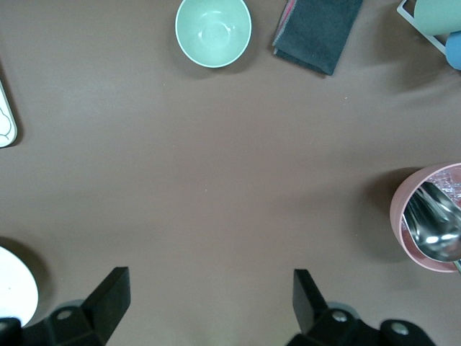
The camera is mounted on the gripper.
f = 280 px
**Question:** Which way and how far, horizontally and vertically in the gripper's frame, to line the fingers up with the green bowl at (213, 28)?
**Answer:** left: 1.8 cm, up: 27.2 cm

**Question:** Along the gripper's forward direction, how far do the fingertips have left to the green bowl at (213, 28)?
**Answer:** 34.6 cm

